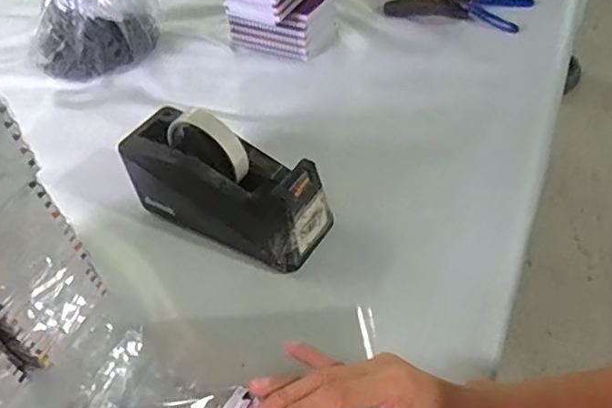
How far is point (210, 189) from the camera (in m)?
0.520
